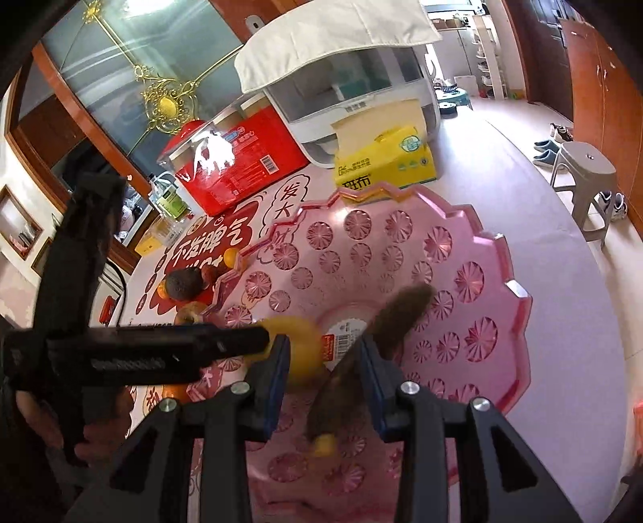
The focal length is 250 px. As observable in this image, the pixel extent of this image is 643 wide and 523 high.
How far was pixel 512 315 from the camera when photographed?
110 millimetres

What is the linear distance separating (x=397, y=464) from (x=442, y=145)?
16.60 inches

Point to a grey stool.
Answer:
(586, 177)

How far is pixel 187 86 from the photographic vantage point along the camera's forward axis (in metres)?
0.438

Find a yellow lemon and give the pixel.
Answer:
(297, 350)

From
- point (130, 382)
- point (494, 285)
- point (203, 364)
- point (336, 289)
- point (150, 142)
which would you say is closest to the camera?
point (130, 382)

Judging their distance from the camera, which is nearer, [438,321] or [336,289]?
[438,321]

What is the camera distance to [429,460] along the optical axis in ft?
0.146

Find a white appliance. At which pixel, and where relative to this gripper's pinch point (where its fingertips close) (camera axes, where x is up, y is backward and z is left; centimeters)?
(354,93), offset (31.4, -16.4, -4.7)

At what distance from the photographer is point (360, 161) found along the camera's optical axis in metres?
0.291

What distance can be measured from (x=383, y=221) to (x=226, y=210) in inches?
17.67

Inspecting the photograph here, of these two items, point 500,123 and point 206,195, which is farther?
point 500,123

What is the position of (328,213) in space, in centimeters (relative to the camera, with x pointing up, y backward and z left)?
(6.5, -24.7, -0.6)

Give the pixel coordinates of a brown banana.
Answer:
[397,317]

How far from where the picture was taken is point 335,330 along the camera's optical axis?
230 millimetres

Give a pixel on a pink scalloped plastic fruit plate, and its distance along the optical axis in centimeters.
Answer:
(461, 257), 16.2 centimeters

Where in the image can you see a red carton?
(240, 160)

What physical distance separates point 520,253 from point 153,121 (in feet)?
2.967

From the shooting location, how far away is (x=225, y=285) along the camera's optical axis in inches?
9.72

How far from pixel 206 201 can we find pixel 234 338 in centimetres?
49.5

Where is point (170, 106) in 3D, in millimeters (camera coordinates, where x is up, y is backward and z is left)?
(486, -475, 432)

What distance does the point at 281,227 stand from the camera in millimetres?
259

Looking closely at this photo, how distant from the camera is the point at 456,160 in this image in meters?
0.291
